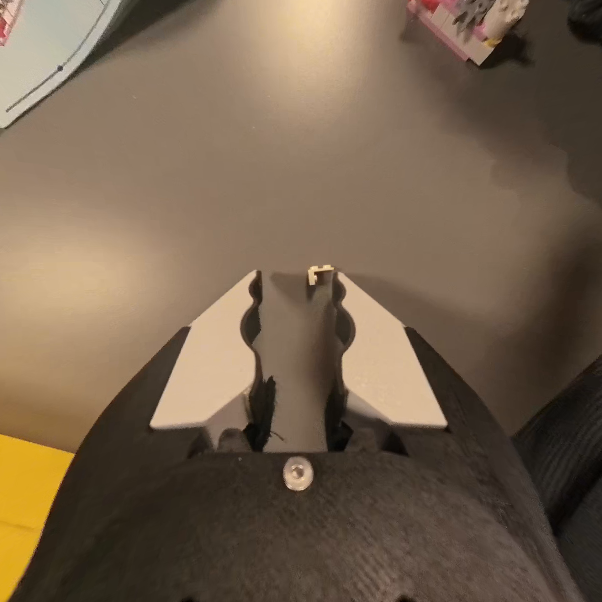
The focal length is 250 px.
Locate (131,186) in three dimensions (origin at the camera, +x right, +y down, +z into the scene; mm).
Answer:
(-103, -70, 153)

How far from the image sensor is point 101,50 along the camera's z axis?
14.6cm

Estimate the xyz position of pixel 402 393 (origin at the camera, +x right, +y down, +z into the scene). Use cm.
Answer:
(2.8, 2.6, 7.0)

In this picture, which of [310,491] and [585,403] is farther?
[585,403]

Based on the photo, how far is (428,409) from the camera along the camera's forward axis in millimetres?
66

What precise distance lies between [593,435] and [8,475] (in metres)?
0.348

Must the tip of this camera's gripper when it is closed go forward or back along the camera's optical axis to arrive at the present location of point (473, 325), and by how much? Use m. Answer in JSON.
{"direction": "forward", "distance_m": 0.020}

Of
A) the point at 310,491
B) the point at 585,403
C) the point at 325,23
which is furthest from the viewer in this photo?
the point at 585,403

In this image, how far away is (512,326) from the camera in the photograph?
0.571 feet

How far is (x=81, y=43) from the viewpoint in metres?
0.142

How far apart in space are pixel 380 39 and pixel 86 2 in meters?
0.166

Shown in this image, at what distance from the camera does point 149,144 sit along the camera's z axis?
0.152 metres

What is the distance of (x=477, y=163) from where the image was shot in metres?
0.163

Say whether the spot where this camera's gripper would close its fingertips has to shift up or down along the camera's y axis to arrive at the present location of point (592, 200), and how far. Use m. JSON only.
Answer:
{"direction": "up", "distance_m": 0.052}

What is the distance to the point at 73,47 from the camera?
0.469ft

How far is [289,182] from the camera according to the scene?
15.8 centimetres

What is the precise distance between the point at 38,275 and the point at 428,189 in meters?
0.250

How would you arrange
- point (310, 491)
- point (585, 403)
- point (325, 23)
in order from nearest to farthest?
point (310, 491), point (325, 23), point (585, 403)

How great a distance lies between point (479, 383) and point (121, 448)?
8.08 inches

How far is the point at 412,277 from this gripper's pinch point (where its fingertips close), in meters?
0.075

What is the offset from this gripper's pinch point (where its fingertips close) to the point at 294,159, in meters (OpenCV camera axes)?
(-0.004, -0.073, 0.005)

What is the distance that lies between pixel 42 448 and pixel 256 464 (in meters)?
0.196

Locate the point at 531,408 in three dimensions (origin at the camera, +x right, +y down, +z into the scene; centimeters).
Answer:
(16.4, 7.6, 17.9)

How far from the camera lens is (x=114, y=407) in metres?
0.066

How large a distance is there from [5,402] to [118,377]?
0.071 m

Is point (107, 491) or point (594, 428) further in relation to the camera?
point (594, 428)
